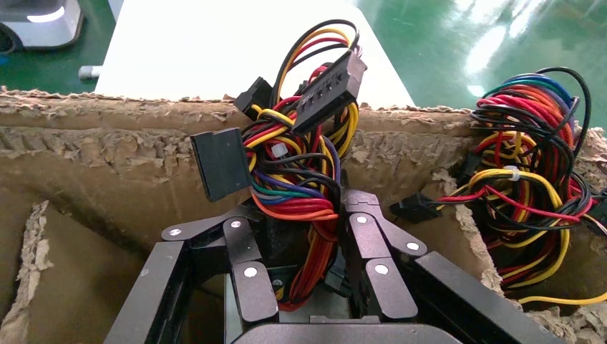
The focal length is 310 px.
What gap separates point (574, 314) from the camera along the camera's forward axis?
136 millimetres

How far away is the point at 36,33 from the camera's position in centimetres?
140.6

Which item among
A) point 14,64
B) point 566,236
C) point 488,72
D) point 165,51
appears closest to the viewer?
point 566,236

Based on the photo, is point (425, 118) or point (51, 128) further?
point (425, 118)

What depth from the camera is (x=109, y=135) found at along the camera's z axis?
0.448ft

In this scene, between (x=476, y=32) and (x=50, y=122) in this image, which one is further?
(x=476, y=32)

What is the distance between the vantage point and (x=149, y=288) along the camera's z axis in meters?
0.08

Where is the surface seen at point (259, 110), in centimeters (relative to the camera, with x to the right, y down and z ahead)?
(-2.0, -2.8, 13.2)

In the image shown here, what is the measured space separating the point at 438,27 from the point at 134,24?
220.3 centimetres

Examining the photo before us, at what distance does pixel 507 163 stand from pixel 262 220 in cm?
12.8

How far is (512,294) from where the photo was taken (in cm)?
18.6

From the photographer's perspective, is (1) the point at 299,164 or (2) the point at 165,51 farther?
(2) the point at 165,51

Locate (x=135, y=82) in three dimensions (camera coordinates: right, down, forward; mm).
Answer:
(-298, -162, 544)

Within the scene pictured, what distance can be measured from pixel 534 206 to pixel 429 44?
225.4 cm

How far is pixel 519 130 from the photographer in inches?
5.40

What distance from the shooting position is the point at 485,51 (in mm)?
2094

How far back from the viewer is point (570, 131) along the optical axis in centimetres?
12.9

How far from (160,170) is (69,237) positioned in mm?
54

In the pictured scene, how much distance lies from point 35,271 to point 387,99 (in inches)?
23.14

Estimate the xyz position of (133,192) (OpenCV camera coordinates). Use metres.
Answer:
(-0.091, 0.009, 0.164)

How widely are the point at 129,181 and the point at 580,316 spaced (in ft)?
0.71

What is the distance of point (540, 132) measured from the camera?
0.13 meters

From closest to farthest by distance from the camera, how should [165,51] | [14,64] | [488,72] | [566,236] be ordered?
[566,236] < [165,51] < [14,64] < [488,72]
